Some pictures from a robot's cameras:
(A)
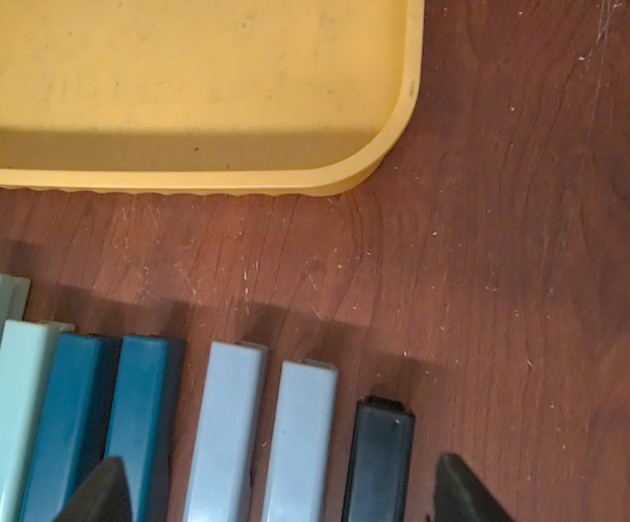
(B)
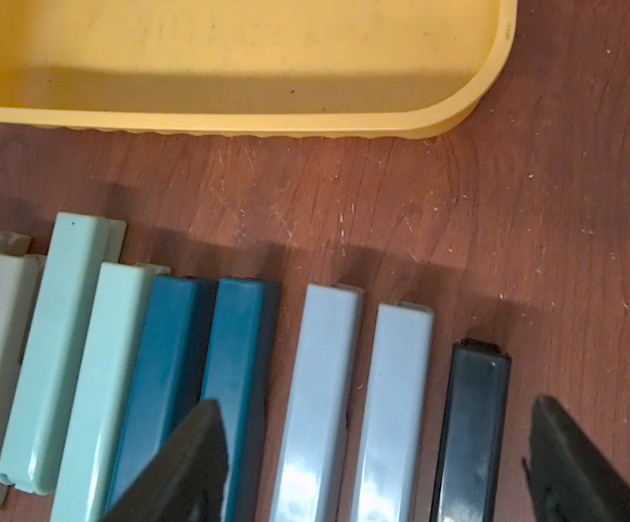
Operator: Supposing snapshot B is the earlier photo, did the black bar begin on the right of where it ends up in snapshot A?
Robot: yes
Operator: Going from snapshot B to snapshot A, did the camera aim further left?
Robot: no
